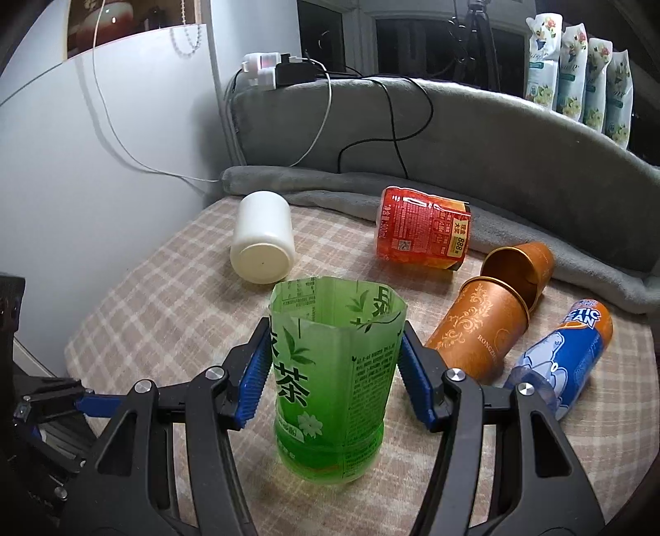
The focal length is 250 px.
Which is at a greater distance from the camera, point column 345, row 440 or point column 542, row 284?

Point column 542, row 284 is farther.

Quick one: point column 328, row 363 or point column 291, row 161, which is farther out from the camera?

Point column 291, row 161, it's more distant.

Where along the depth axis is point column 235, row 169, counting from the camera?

I'd estimate 17.3 inches.

